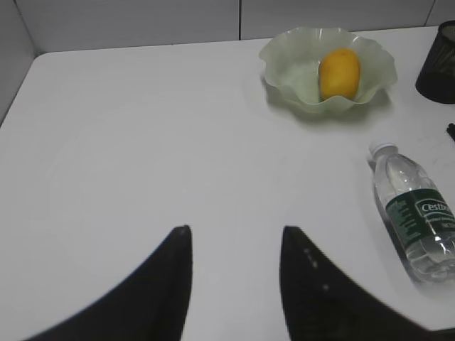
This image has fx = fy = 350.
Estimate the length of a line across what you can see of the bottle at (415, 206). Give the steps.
True size ≈ 16.6 cm
Endpoints: (386, 143), (449, 278)
Apparent size = √((449 − 386)² + (278 − 143)²) = 149 px
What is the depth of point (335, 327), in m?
0.065
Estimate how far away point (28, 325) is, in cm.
33.0
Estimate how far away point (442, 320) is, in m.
0.330
